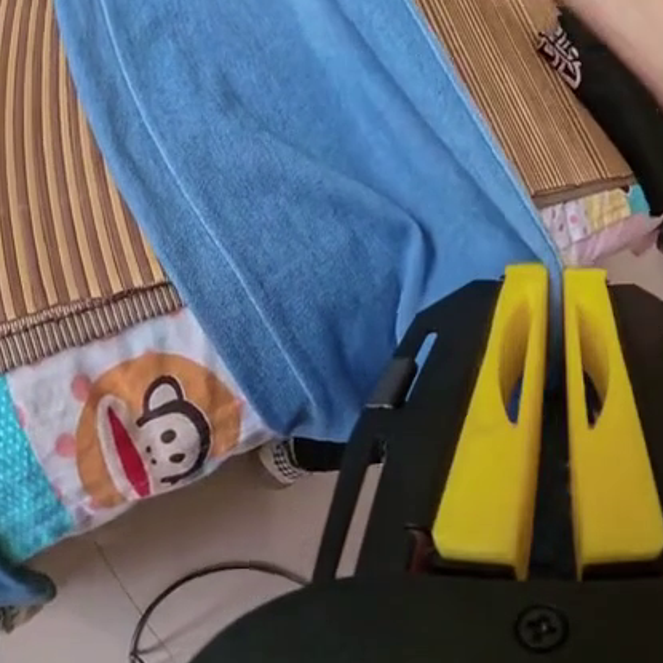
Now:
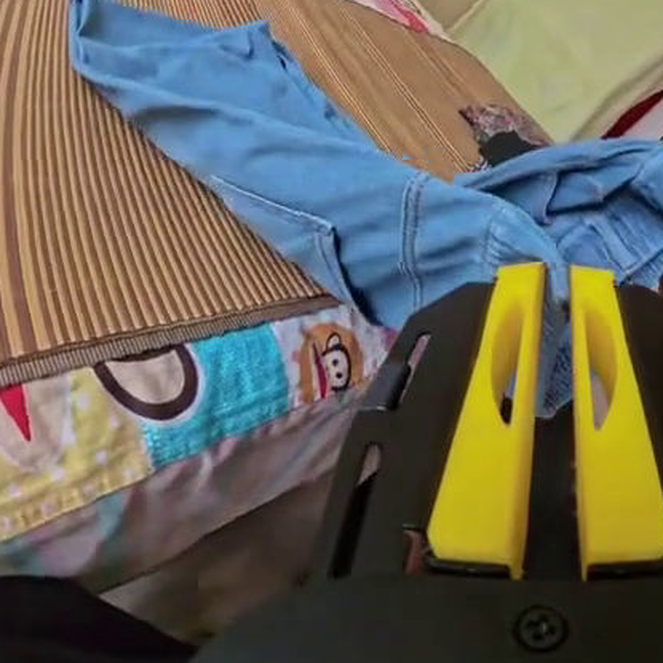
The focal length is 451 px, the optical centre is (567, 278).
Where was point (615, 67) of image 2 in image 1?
out of view
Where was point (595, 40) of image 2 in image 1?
out of view
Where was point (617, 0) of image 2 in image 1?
out of view
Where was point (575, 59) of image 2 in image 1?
out of view
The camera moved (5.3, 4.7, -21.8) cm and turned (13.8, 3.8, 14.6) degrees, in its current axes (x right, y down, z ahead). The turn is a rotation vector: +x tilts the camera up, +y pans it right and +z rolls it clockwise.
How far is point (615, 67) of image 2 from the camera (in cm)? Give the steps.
In image 1: out of view, so can't triangulate
Estimated depth ≈ 211.5 cm
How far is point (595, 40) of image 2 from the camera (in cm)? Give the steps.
In image 1: out of view, so can't triangulate
Estimated depth ≈ 211.6 cm
